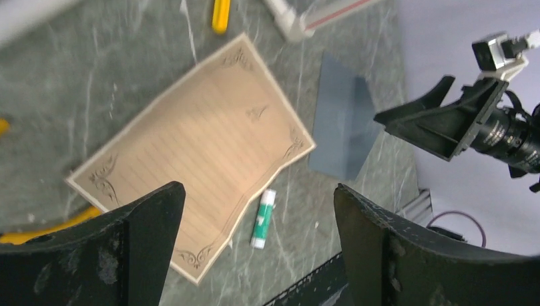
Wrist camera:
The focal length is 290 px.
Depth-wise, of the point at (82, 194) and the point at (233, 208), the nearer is the point at (82, 194).
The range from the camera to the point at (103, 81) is 0.295 m.
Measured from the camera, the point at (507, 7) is 0.625 m away.
